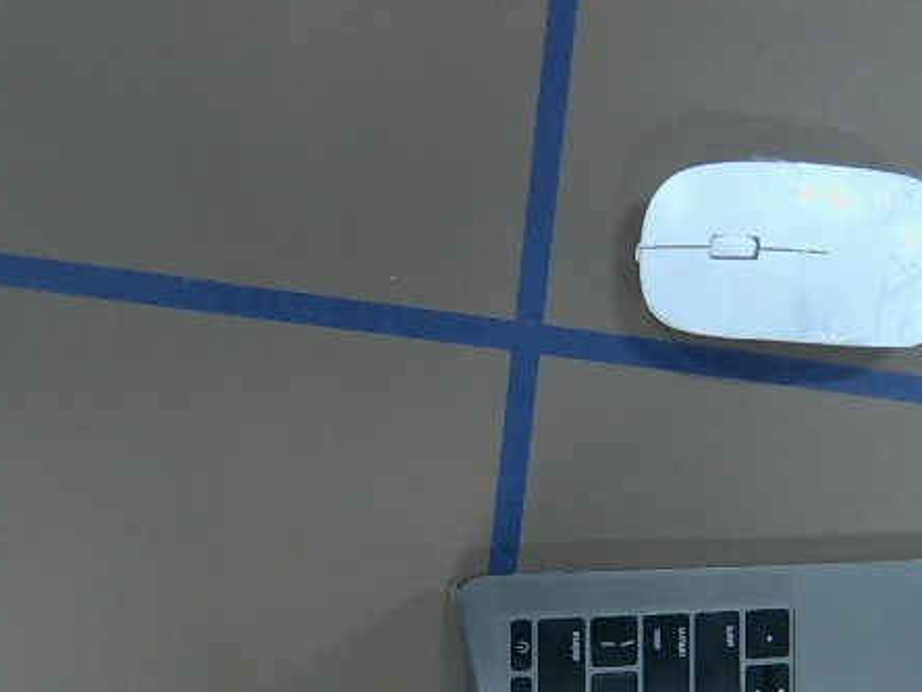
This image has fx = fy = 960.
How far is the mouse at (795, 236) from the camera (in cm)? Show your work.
Physical span ≈ 5.8 cm
Edges: (788, 342), (801, 163)
Span in pixels = sqrt((801 - 788)^2 + (342 - 163)^2) = 179 px
Depth = focal length * physical span / span in pixels = 960 * 5.8 / 179 = 31.1 cm
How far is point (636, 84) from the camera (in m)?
0.33
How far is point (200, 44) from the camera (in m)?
0.30
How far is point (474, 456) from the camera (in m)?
0.32
